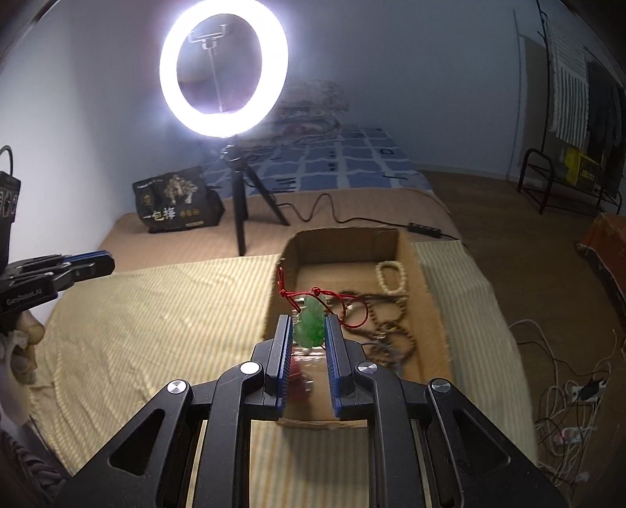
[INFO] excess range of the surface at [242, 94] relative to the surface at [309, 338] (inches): 6.7
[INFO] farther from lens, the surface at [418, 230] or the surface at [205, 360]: surface at [418, 230]
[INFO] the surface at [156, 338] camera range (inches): 11.9
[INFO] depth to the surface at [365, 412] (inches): 2.6
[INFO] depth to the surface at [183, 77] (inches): 11.5
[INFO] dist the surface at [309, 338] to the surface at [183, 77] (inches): 18.1
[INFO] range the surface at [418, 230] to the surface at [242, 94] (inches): 15.5
